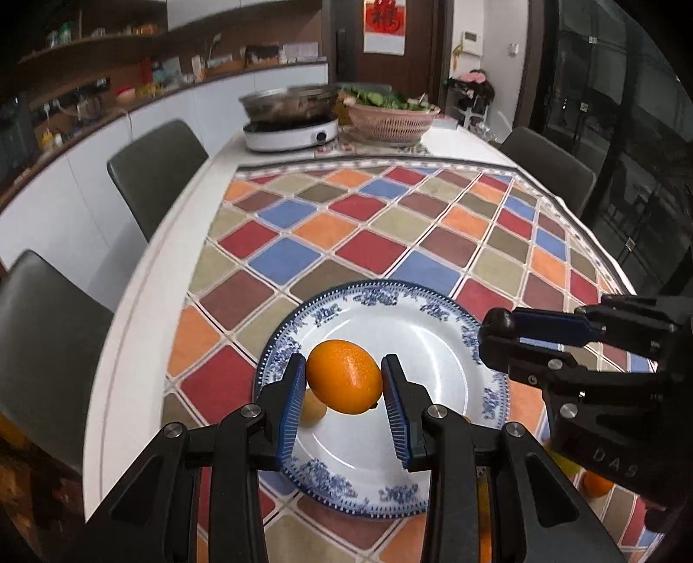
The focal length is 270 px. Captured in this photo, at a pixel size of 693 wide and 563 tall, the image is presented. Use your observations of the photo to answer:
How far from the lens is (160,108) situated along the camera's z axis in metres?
0.850

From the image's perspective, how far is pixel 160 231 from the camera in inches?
14.83

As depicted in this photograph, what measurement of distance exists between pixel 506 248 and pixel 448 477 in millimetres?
374

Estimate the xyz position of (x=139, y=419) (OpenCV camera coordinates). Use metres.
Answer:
(-0.199, 0.122, 0.182)

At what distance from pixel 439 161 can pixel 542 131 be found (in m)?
1.510

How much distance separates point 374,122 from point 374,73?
1742 mm

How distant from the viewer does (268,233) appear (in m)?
0.353

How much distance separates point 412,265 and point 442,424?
0.842ft

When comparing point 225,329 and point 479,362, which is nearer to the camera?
point 479,362

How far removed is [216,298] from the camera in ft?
0.917

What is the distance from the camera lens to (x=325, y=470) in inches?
6.41

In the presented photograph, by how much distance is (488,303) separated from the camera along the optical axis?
0.271m

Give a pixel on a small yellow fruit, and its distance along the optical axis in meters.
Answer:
(313, 409), 0.182 meters

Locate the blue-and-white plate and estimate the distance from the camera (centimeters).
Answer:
(390, 303), 26.1 centimeters

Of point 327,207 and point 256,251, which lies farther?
point 327,207

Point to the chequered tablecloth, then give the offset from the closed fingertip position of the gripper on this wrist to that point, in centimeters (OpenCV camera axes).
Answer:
(390,225), offset (6.6, -13.1, 23.0)

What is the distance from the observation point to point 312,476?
0.519 feet

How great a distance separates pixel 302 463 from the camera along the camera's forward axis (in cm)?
16.5

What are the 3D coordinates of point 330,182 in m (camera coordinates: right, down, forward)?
(-0.023, -0.200, 0.447)

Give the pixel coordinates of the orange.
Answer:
[345,377]

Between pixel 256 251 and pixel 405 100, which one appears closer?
pixel 256 251
